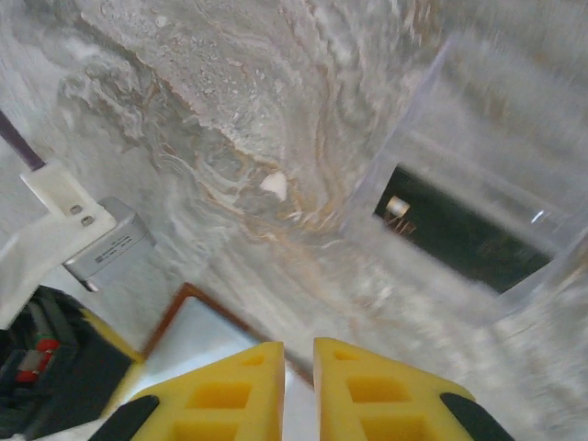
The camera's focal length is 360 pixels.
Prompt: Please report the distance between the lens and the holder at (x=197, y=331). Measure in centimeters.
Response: 25.6 centimeters

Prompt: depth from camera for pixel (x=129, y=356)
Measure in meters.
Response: 0.209 meters

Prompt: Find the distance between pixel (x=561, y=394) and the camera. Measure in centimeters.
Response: 20.1 centimeters

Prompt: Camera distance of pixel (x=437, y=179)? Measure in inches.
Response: 9.1 inches

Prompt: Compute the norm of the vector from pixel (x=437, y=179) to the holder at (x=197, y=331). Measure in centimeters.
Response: 19.5 centimeters

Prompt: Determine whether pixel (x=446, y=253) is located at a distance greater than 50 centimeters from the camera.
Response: no

